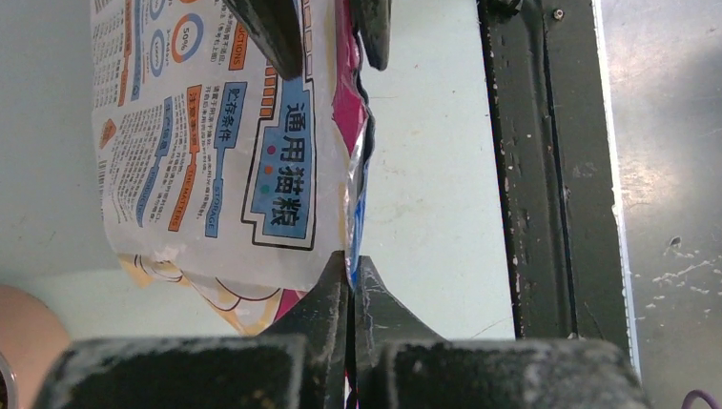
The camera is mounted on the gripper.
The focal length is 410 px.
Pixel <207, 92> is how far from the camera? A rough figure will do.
Maybe 8 inches.
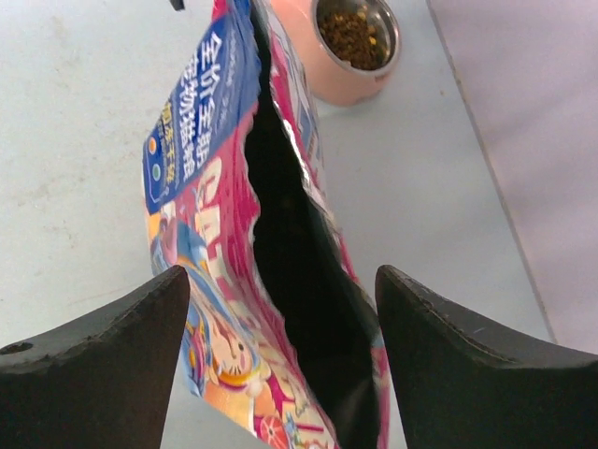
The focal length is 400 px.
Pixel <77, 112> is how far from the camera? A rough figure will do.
Maybe 16 inches.
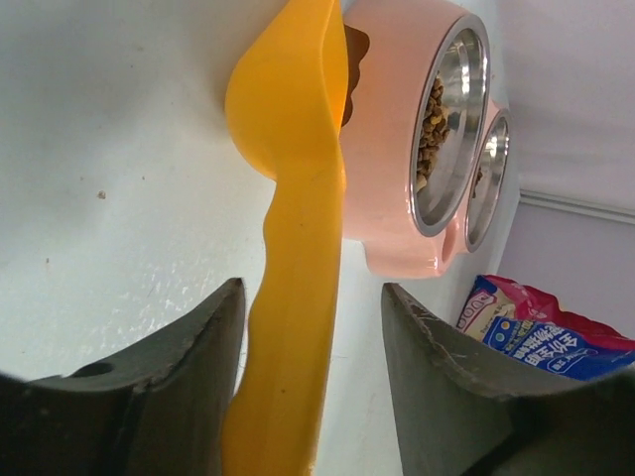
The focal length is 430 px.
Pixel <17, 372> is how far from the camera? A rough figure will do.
Maybe 5 inches.
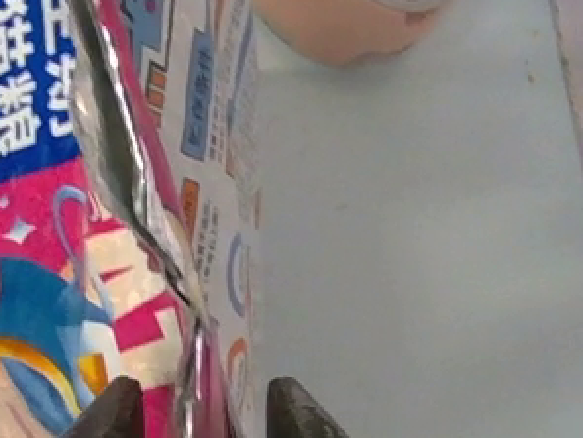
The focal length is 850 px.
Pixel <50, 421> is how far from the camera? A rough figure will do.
Maybe 7 inches.
